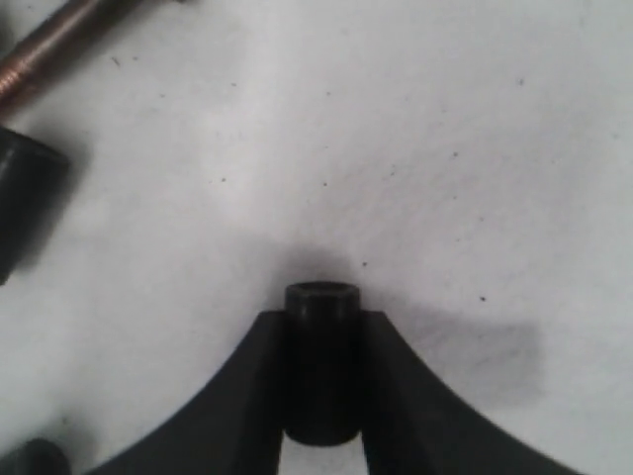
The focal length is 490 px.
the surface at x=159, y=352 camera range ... 0.118 m
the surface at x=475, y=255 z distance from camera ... 0.120 m
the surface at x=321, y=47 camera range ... 0.115 m
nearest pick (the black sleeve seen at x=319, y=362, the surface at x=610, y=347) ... the black sleeve seen at x=319, y=362
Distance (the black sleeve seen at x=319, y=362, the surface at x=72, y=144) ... 0.075 m
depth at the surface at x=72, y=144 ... 0.114 m
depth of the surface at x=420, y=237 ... 0.119 m
